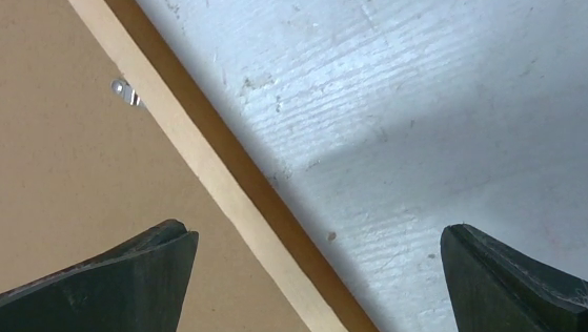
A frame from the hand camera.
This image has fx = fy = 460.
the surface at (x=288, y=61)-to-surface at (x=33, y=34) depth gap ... 0.041 meters
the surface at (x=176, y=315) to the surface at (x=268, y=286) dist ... 0.084 meters
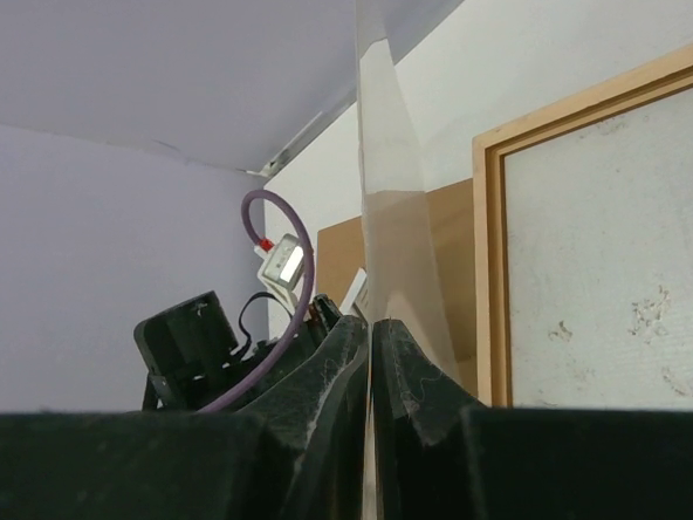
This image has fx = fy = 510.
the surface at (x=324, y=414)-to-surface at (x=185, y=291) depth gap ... 0.725 meters
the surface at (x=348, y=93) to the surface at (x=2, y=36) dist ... 0.403 meters
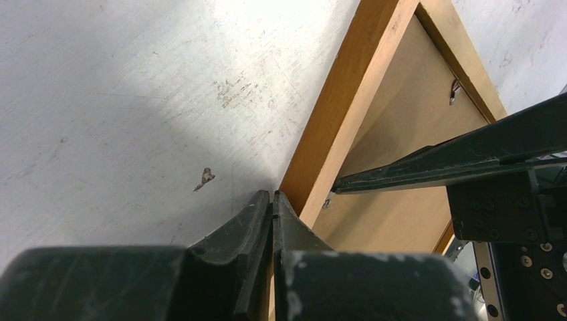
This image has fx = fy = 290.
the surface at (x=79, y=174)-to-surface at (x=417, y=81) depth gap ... 0.091 meters
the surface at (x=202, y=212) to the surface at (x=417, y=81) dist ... 0.154 meters
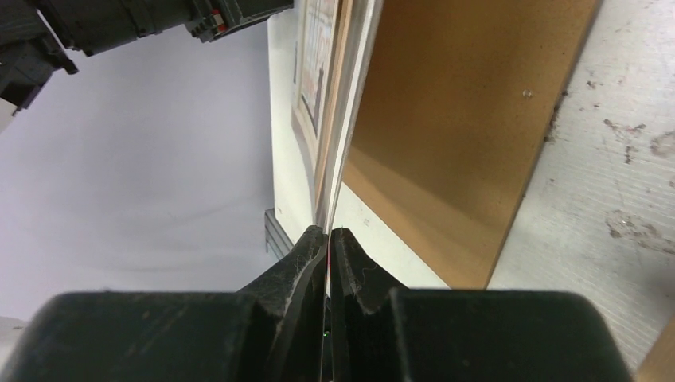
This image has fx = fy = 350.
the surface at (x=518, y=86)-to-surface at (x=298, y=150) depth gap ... 0.276 meters
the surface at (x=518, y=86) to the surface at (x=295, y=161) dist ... 0.321 meters
